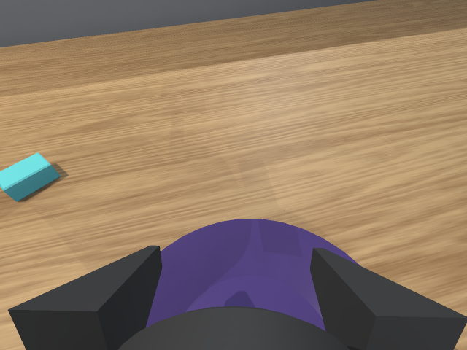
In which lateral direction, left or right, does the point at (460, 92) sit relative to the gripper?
I'm going with right.

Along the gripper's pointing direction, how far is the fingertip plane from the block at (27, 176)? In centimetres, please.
The block at (27, 176): 12.2 centimetres.

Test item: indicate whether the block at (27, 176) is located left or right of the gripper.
My answer: left.

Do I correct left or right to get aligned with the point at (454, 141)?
That's right.

